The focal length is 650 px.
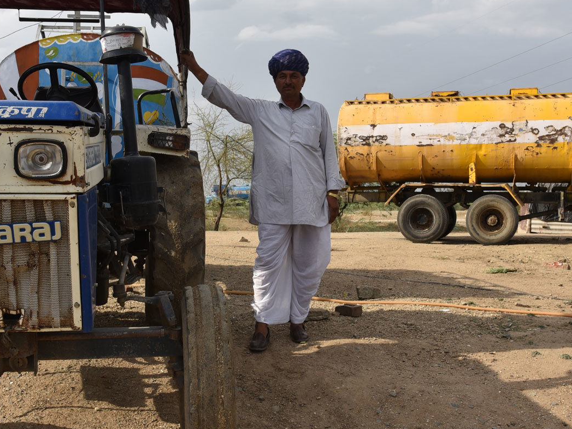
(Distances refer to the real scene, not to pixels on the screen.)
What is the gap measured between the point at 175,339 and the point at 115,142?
1974 millimetres

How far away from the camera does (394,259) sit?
876 centimetres

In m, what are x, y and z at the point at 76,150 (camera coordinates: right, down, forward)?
(-0.75, -0.23, 2.30)

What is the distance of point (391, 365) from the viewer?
3898 mm

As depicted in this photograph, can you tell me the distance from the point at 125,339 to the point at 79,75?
205cm

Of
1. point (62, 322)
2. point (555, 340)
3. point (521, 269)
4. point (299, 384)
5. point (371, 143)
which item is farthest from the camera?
point (371, 143)

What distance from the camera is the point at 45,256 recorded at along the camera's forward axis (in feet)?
7.66

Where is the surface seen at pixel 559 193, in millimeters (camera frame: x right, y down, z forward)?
(5051, -379, 12441)

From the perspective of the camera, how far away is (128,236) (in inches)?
133

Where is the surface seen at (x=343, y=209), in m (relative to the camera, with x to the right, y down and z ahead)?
(1.67, -0.14, 19.40)

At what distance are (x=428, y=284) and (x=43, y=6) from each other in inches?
169

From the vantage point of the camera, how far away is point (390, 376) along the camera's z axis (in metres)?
3.73

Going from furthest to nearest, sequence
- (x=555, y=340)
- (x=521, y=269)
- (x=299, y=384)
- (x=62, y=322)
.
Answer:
(x=521, y=269), (x=555, y=340), (x=299, y=384), (x=62, y=322)

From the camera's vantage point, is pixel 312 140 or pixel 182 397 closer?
pixel 182 397

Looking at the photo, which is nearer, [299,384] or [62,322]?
[62,322]

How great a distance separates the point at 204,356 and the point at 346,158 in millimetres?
10744

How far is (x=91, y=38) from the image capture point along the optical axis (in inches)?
185

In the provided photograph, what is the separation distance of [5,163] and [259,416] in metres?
1.78

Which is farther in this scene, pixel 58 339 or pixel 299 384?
pixel 299 384

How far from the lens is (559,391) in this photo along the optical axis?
11.6ft

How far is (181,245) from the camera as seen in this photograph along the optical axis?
383 cm

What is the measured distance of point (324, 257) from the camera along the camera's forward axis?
4.35 metres

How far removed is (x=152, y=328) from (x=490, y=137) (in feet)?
35.3
